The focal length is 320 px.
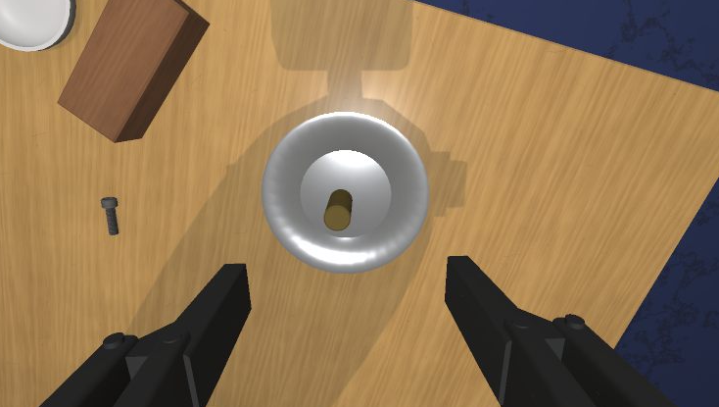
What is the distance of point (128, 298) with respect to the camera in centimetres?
34.2

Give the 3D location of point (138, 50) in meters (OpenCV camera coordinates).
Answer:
(-0.163, -0.113, 0.235)

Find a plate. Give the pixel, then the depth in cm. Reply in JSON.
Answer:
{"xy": [357, 170], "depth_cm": 29.5}

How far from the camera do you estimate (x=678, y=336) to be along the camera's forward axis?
3.851ft

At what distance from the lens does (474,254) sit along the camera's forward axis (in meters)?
0.324

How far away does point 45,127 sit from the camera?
0.289 metres

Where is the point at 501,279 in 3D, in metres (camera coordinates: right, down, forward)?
(0.145, 0.078, 0.332)

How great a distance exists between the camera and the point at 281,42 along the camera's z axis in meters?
0.267

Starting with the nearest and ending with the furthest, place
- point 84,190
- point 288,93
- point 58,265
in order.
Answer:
point 288,93 → point 84,190 → point 58,265

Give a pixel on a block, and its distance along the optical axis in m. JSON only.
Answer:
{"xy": [132, 57], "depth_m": 0.237}

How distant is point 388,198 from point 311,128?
9.5cm

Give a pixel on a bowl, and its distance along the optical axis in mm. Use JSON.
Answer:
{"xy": [19, 3], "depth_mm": 255}

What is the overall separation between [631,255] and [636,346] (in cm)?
122.9

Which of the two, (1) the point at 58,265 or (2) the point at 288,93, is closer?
(2) the point at 288,93

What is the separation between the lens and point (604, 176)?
299mm

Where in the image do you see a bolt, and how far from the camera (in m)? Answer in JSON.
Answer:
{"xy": [111, 214], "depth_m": 0.304}

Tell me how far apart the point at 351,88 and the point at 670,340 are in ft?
5.126

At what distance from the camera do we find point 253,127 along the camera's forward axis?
287 millimetres

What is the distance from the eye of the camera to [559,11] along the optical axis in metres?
0.865

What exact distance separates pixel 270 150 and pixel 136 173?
130 millimetres

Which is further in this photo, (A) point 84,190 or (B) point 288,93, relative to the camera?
(A) point 84,190

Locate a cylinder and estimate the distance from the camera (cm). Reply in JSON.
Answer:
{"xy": [338, 210], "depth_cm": 25.1}
